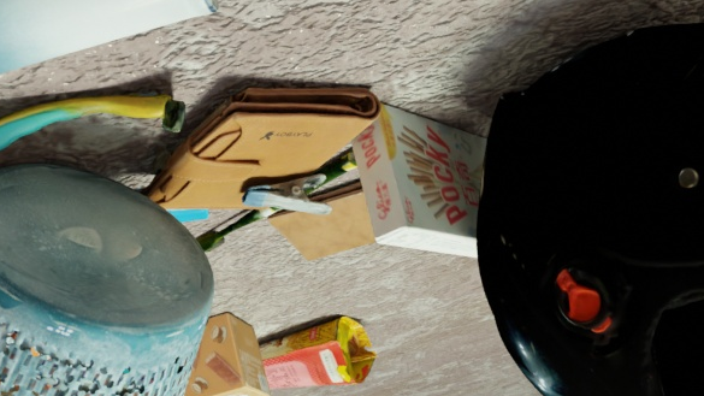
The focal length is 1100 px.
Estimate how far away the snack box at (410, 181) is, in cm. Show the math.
Edge pixels: (412, 112), (413, 249)
Real size ≈ 9.0 cm
Size in pixels = √((413 - 412)² + (249 - 112)²) = 137 px
Distance = focal length × real size / size in pixels = 1100 × 9.0 / 137 = 72.3 cm
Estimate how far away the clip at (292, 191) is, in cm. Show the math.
Edge pixels: (244, 193), (325, 182)
Real size ≈ 5.1 cm
Size in pixels = √((325 - 244)² + (193 - 182)²) = 82 px
Distance = focal length × real size / size in pixels = 1100 × 5.1 / 82 = 68.4 cm
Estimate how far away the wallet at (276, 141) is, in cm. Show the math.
Edge pixels: (151, 199), (369, 88)
Real size ≈ 14.9 cm
Size in pixels = √((369 - 151)² + (199 - 88)²) = 245 px
Distance = focal length × real size / size in pixels = 1100 × 14.9 / 245 = 66.9 cm
